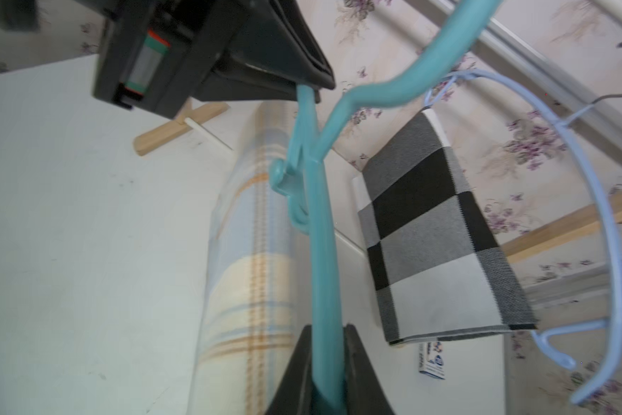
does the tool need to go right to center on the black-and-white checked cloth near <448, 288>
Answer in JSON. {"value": true}
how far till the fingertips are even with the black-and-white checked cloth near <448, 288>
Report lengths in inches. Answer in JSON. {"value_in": 6.6}
